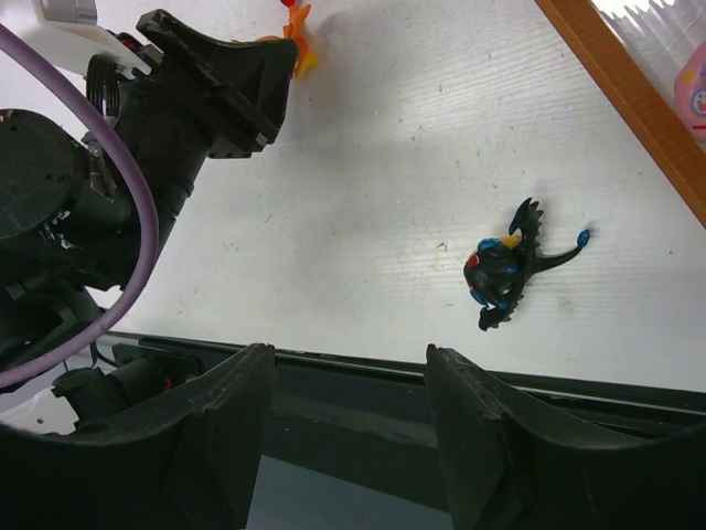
straight-line distance the spot at (x=217, y=445) to the black toy at (x=502, y=271) (centimetres): 22.4
farther from lens, the spot at (x=218, y=187) or the black toy at (x=502, y=271): spot at (x=218, y=187)
camera depth of the spot at (x=217, y=445) (centimetres): 8.6
depth order the spot at (x=281, y=412) vs the spot at (x=381, y=28) - farther: spot at (x=281, y=412)
which nearer the spot at (x=204, y=462) vs the spot at (x=445, y=256): spot at (x=204, y=462)
the spot at (x=257, y=137) depth (from camera) (centimetres): 28.5
